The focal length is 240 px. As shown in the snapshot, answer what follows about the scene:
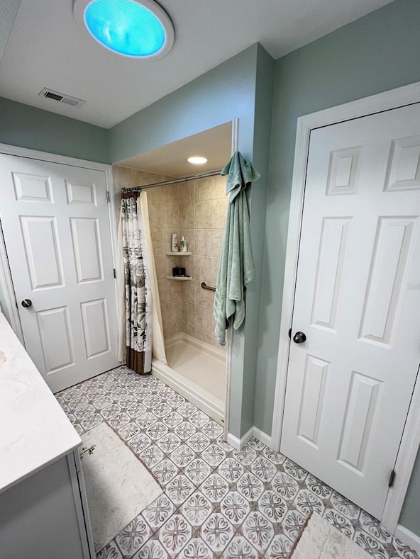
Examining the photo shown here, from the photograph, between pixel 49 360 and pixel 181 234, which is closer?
pixel 49 360

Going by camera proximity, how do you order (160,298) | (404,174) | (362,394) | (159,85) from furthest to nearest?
(160,298) → (159,85) → (362,394) → (404,174)

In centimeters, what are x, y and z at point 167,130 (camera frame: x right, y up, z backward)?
(-30, 103, -172)

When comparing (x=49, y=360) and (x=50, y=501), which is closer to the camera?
(x=50, y=501)

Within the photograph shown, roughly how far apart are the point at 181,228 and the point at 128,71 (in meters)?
1.74

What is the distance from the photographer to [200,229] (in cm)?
288

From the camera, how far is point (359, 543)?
1.16 meters

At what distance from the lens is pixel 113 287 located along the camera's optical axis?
8.39 ft

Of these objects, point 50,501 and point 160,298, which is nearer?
point 50,501

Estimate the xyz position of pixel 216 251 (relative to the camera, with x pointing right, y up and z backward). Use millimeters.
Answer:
(72, 308, -2762)

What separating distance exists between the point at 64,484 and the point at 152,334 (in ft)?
5.62

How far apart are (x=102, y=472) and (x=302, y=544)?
48.1 inches

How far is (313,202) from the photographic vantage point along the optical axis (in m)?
1.29

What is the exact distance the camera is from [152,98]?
5.73 ft

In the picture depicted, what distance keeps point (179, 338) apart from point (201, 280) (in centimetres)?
91

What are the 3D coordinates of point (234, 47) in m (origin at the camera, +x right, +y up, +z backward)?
(0.13, 1.18, -1.26)

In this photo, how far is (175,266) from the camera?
3.17 metres

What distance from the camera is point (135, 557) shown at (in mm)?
1130

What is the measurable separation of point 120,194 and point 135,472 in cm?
233

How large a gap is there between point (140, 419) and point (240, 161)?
2.04 m

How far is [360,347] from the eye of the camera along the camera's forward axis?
1220 mm

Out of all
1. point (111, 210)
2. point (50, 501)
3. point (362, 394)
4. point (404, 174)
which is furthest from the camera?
point (111, 210)

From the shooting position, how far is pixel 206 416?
200 centimetres
